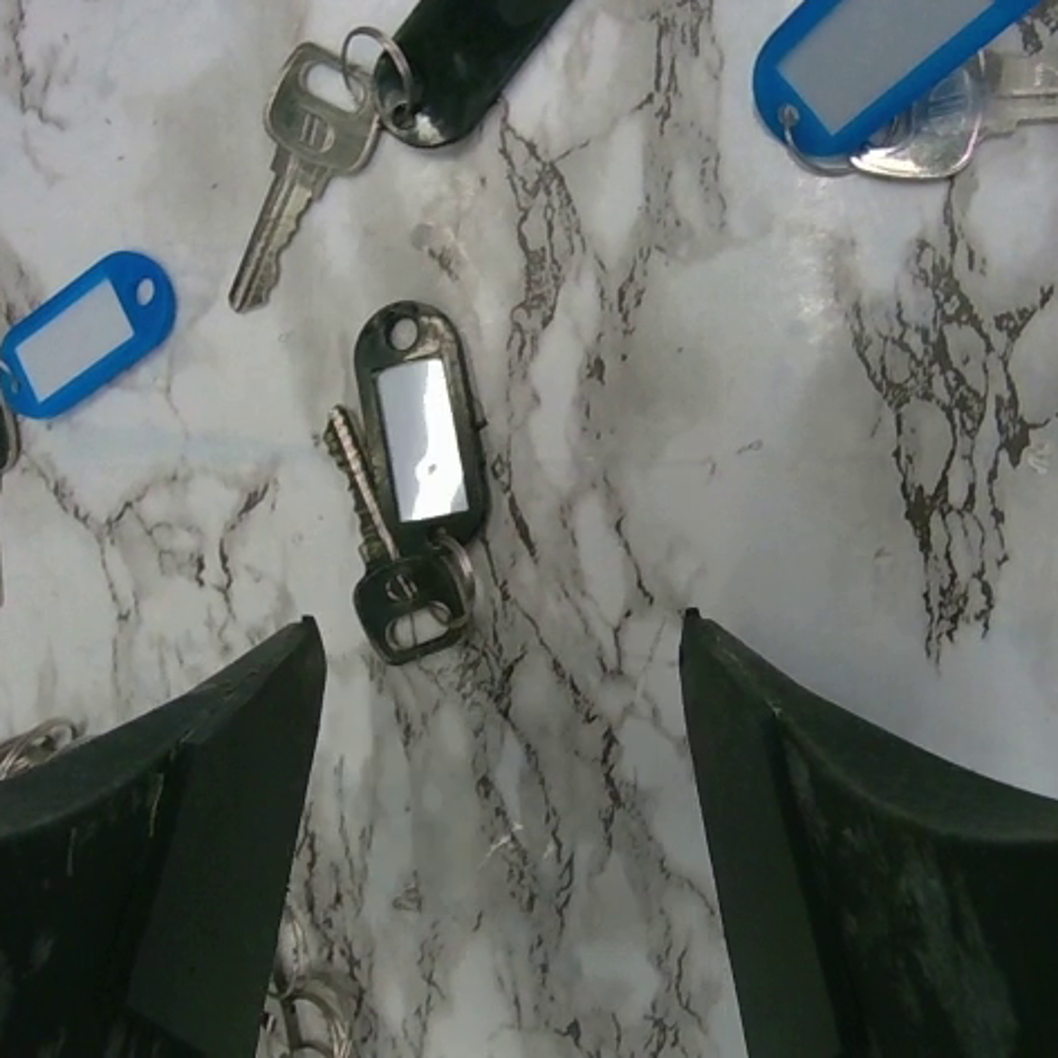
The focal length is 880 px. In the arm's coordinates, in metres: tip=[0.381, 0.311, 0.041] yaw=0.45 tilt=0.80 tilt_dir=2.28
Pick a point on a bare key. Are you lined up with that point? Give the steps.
Bare key: pixel (321, 140)
Where the gripper would land if it went straight down: (533, 613)
Error right in the image ≈ -0.040 m
Error up in the image ≈ 0.092 m
Image right, in the arm's axes = (cos(yaw), sin(yaw)) = (cos(0.45), sin(0.45)) = (0.900, 0.435)
Image up, in the arm's axes = (-sin(yaw), cos(yaw)) = (-0.435, 0.900)
Move = error right × image right + error up × image up = -0.040 × (0.900, 0.435) + 0.092 × (-0.435, 0.900) = (-0.076, 0.065) m
New position = tip + move = (0.381, 0.311) + (-0.076, 0.065) = (0.305, 0.376) m
Length of the move = √((-0.076)² + 0.065²) = 0.100 m
Lined up (within 0.02 m)? 0.100 ≥ 0.02, so no
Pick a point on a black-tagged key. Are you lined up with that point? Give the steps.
Black-tagged key: pixel (471, 32)
Where the gripper would land if it went straight down: (533, 613)
Error right in the image ≈ -0.008 m
Error up in the image ≈ 0.105 m
Image right, in the arm's axes = (cos(yaw), sin(yaw)) = (cos(0.45), sin(0.45)) = (0.900, 0.435)
Image up, in the arm's axes = (-sin(yaw), cos(yaw)) = (-0.435, 0.900)
Move = error right × image right + error up × image up = -0.008 × (0.900, 0.435) + 0.105 × (-0.435, 0.900) = (-0.053, 0.091) m
New position = tip + move = (0.381, 0.311) + (-0.053, 0.091) = (0.328, 0.402) m
Length of the move = √((-0.053)² + 0.091²) = 0.105 m
Lined up (within 0.02 m)? 0.105 ≥ 0.02, so no
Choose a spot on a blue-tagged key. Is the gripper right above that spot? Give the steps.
Blue-tagged key: pixel (113, 317)
Where the gripper would land if it went straight down: (533, 613)
Error right in the image ≈ -0.090 m
Error up in the image ≈ 0.060 m
Image right, in the arm's axes = (cos(yaw), sin(yaw)) = (cos(0.45), sin(0.45)) = (0.900, 0.435)
Image up, in the arm's axes = (-sin(yaw), cos(yaw)) = (-0.435, 0.900)
Move = error right × image right + error up × image up = -0.090 × (0.900, 0.435) + 0.060 × (-0.435, 0.900) = (-0.107, 0.015) m
New position = tip + move = (0.381, 0.311) + (-0.107, 0.015) = (0.274, 0.326) m
Length of the move = √((-0.107)² + 0.015²) = 0.108 m
Lined up (within 0.02 m)? 0.108 ≥ 0.02, so no
